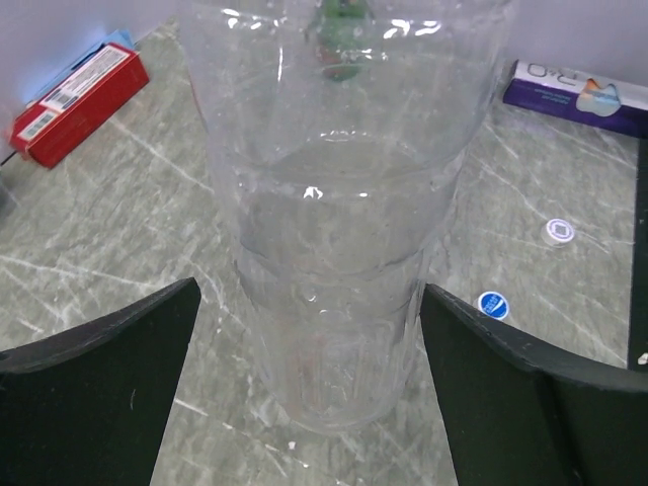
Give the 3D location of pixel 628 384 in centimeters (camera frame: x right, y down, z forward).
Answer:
(4.8, 2.2, 6.2)

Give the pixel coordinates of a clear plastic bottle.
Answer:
(338, 203)

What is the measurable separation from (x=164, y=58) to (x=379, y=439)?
573mm

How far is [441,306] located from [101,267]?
1.270ft

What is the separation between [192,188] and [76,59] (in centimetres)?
27.2

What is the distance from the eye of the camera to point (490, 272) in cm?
40.8

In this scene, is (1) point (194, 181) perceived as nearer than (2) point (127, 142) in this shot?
Yes

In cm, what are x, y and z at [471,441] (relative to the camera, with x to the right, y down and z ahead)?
(3.7, 4.9, 9.8)

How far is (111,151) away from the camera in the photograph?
48.4 cm

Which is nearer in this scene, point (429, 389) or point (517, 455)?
point (517, 455)

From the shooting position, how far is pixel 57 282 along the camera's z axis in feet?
1.30

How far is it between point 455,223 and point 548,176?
0.14 metres

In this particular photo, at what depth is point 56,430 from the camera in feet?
0.24

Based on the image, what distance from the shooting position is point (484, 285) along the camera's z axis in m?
0.40

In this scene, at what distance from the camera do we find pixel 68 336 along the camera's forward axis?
9.1 cm

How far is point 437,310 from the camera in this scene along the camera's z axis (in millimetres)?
127

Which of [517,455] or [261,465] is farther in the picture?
[261,465]

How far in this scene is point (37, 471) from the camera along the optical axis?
7.2cm
